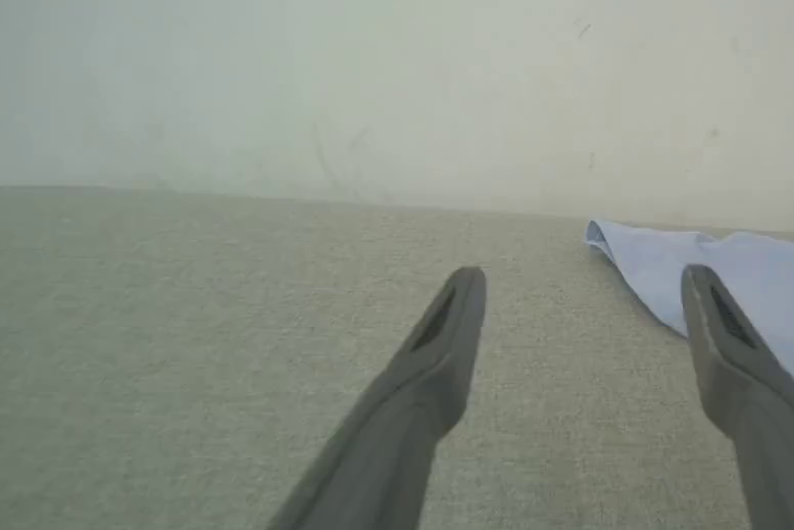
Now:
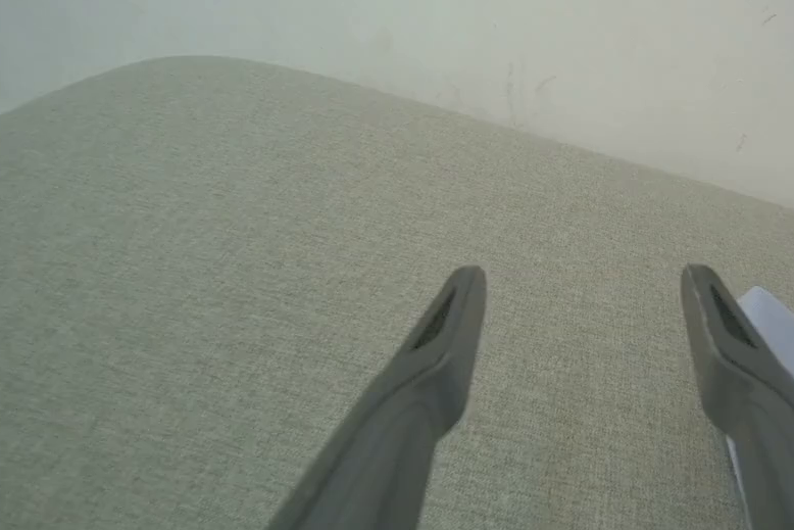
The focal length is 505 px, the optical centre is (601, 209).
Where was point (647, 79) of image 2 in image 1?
[474, 113]
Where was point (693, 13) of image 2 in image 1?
[505, 36]
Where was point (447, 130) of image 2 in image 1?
[214, 227]
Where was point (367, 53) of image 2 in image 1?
[137, 141]
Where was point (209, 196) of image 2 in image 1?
out of view
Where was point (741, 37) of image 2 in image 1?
[563, 53]
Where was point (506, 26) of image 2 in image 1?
[296, 82]
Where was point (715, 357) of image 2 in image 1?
on the gripper
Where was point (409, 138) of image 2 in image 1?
[155, 252]
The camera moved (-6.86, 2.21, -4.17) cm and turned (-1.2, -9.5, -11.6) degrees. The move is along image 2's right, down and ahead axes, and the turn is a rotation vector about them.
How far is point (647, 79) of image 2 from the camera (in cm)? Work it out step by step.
In image 1: (474, 113)
Lens distortion: small
Corrected for the turn = (474, 113) rotated by (1.2, 9.5, 11.6) degrees = (582, 90)
Parallax in x = 582 - 647 = -65 px
Pixels from centre = 582 - 601 = -19 px
Depth = (focal length · move right - pixels from centre · move ahead) / parallax = (505 · (-6.86) - (-19) · (-4.17)) / (-65) = (-3464.3 - 79.23) / (-65) = -3543.53 / (-65) = 54.5 cm
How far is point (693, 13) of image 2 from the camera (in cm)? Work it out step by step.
In image 1: (505, 36)
Lens distortion: small
Corrected for the turn = (505, 36) rotated by (1.2, 9.5, 11.6) degrees = (626, 19)
Parallax in x = 626 - 693 = -67 px
Pixels from centre = 626 - 601 = 25 px
Depth = (focal length · move right - pixels from centre · move ahead) / parallax = (505 · (-6.86) - 25 · (-4.17)) / (-67) = (-3464.3 - (-104.25)) / (-67) = -3360.05 / (-67) = 50.2 cm
